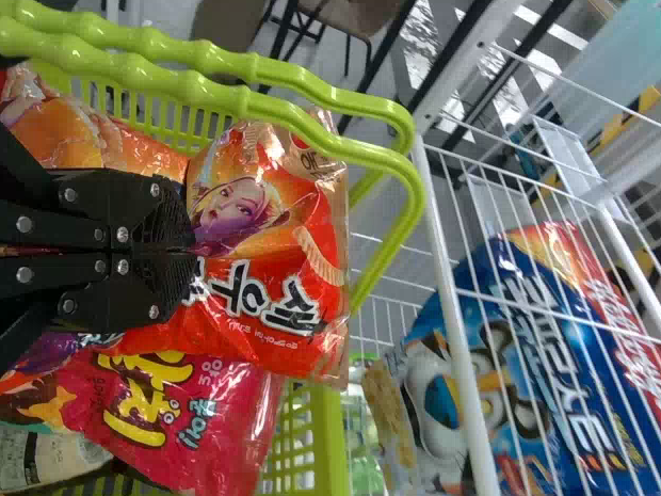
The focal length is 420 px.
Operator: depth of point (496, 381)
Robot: 40.1 cm
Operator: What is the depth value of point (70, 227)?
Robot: 11.0 cm
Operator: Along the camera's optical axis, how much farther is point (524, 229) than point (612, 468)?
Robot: 11.4 cm
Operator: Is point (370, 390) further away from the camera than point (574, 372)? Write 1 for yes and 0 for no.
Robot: 1
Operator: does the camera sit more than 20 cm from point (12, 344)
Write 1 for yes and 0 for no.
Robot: 0
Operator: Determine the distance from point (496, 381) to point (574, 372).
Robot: 6.9 cm
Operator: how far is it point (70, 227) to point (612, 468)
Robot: 40.8 cm
